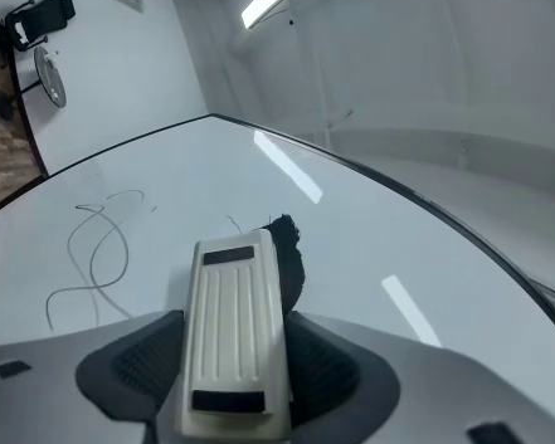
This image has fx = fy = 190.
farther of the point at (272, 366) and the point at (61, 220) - The point at (61, 220).
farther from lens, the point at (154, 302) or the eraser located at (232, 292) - The point at (154, 302).
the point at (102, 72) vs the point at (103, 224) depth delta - 1157 mm.
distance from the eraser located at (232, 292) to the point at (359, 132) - 2184 mm.
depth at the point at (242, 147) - 315 mm.
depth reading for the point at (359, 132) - 1856 mm.
